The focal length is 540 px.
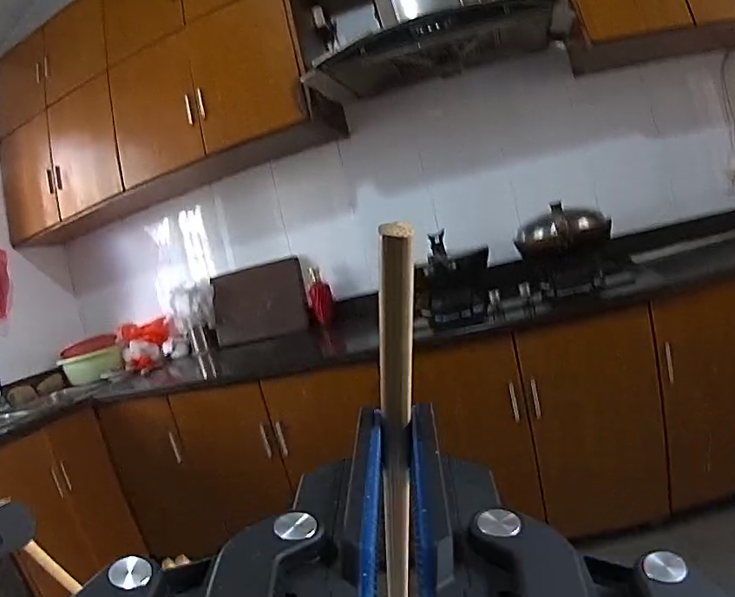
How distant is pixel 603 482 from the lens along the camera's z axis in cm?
137.2

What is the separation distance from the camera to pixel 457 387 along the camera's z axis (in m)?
1.449

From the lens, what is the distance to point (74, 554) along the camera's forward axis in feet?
5.042

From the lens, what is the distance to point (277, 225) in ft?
7.079

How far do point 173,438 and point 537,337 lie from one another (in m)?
1.246

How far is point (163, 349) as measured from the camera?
2.252m

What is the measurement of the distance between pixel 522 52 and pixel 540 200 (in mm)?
562

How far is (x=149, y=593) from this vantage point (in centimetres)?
6.5

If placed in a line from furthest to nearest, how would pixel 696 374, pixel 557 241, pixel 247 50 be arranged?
pixel 247 50
pixel 557 241
pixel 696 374

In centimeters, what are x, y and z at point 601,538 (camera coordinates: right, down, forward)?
(71.7, 75.3, 143.4)

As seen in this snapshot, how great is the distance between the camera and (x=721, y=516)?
1.281m

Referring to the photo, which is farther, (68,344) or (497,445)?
(68,344)

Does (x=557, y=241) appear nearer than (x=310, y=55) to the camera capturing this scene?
Yes

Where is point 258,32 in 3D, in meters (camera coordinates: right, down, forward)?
(-0.389, -0.915, 1.670)

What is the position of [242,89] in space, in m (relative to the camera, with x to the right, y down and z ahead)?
(-0.436, -0.713, 1.715)

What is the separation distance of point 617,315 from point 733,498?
2.573 ft

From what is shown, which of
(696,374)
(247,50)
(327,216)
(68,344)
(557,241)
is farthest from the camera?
(68,344)

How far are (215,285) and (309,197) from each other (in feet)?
1.793

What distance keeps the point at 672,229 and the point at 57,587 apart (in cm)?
251.6

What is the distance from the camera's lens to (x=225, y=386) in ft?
5.403

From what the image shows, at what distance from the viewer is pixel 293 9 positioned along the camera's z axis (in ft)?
5.490

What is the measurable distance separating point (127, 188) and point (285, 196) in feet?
2.118
